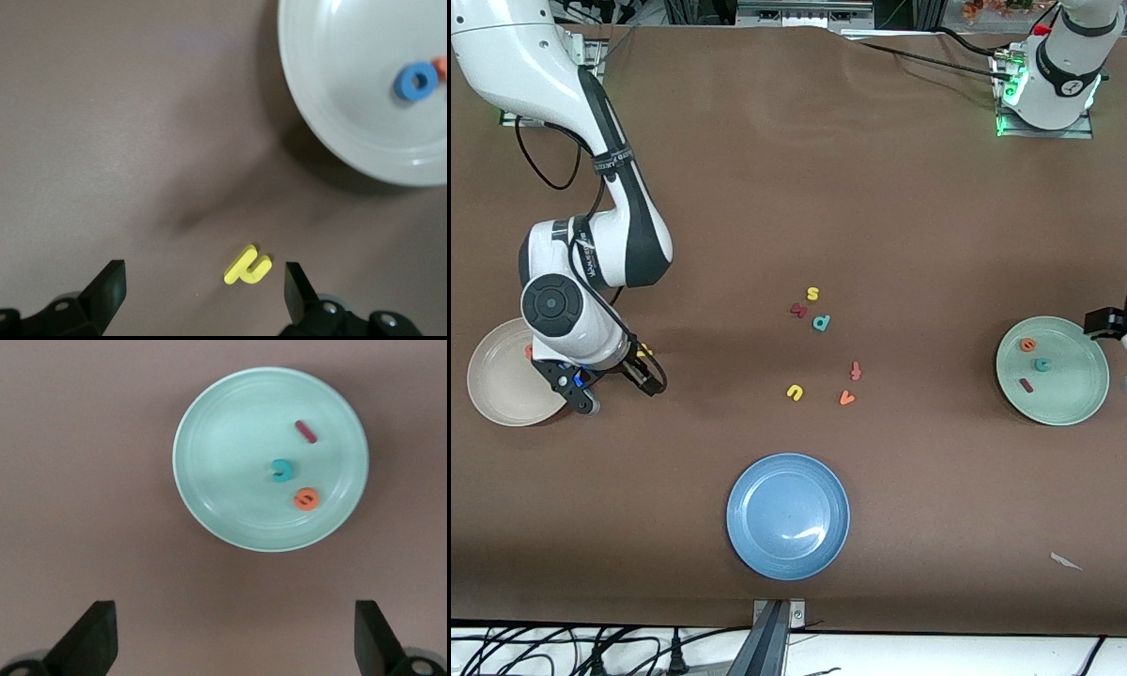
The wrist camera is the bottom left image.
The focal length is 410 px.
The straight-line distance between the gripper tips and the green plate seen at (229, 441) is 27 centimeters.
